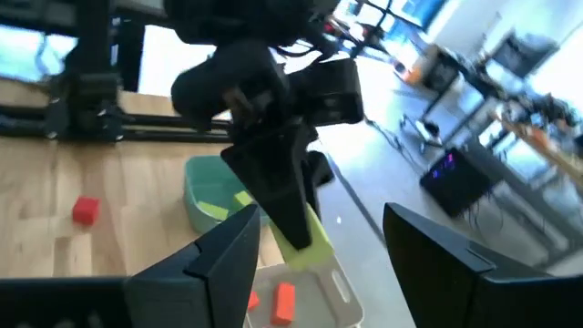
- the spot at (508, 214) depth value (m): 3.02
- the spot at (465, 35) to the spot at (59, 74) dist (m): 5.19
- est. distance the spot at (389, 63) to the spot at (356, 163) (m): 3.69
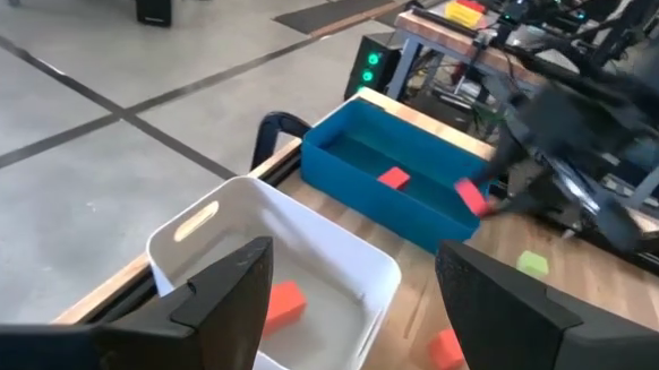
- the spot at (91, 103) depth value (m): 1.93
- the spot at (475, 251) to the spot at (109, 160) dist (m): 1.87
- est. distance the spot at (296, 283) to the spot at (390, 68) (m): 2.19
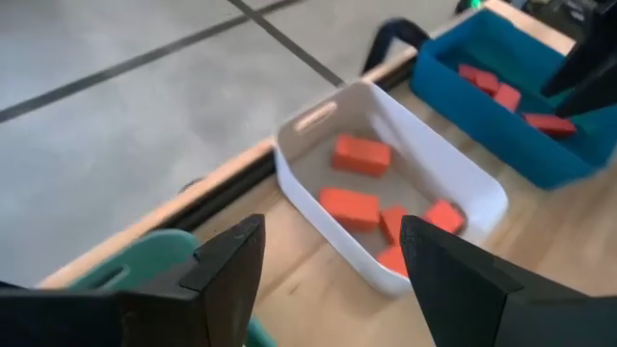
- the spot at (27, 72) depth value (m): 1.45
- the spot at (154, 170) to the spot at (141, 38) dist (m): 0.88
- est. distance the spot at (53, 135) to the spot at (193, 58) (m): 0.74
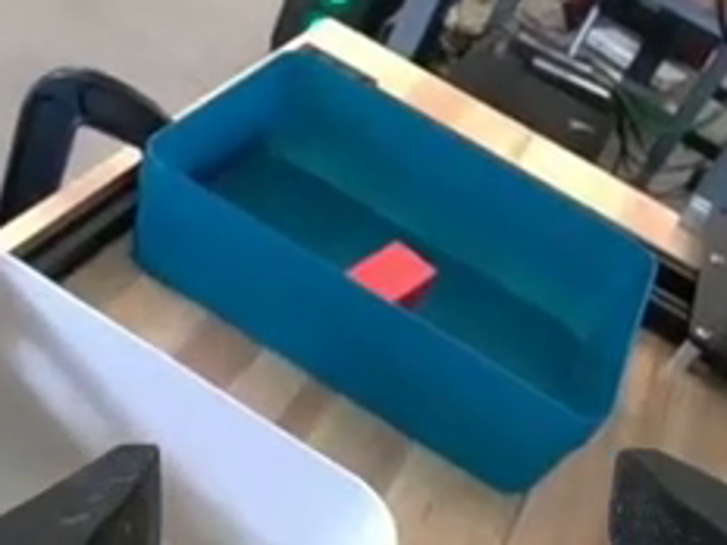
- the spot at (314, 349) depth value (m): 0.49
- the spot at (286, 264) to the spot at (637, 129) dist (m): 2.29
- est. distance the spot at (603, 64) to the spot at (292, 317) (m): 2.53
